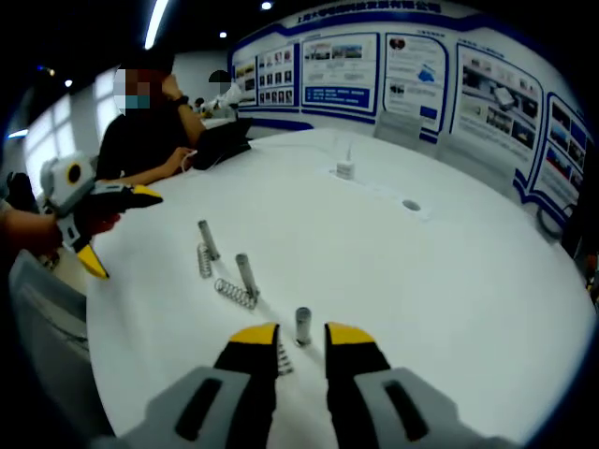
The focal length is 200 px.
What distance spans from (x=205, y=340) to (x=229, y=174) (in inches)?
16.29

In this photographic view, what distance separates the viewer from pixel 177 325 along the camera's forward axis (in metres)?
0.163

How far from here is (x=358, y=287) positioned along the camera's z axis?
0.694ft

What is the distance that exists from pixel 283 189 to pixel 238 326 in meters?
0.287

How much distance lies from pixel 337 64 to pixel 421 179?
2.202 m

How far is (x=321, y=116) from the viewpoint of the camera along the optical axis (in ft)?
7.568

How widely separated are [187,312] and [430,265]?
1.035ft

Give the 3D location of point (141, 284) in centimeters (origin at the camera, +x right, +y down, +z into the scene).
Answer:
(-22.0, 7.3, 19.6)

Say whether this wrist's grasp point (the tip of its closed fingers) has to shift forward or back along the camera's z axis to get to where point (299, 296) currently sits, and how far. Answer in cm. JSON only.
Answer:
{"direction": "forward", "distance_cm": 7.8}

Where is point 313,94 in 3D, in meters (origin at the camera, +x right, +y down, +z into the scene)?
(0.138, -1.849, 2.188)

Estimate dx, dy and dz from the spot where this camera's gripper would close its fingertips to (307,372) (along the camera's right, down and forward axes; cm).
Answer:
(0.0, 6.1, 1.4)

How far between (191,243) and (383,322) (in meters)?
0.277

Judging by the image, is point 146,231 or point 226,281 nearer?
point 226,281

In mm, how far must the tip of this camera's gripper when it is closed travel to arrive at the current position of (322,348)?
57

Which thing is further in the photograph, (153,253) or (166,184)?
(166,184)

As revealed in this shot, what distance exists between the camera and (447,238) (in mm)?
278

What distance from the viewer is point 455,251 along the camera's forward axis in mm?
254

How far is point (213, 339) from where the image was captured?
158 mm

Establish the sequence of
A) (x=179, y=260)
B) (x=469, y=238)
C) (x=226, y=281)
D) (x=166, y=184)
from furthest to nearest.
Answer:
(x=166, y=184)
(x=469, y=238)
(x=179, y=260)
(x=226, y=281)

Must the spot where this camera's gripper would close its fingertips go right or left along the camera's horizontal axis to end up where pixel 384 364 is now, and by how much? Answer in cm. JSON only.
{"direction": "right", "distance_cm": 2.6}

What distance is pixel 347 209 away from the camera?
13.41 inches

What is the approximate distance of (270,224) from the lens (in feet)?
0.988

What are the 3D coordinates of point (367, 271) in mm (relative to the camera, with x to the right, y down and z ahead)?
(79, 50, 230)

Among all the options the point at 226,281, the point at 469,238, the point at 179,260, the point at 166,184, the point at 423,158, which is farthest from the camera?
the point at 423,158

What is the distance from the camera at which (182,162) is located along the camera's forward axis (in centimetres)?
45.3

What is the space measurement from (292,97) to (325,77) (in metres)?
0.705

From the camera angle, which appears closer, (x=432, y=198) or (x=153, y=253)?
(x=153, y=253)
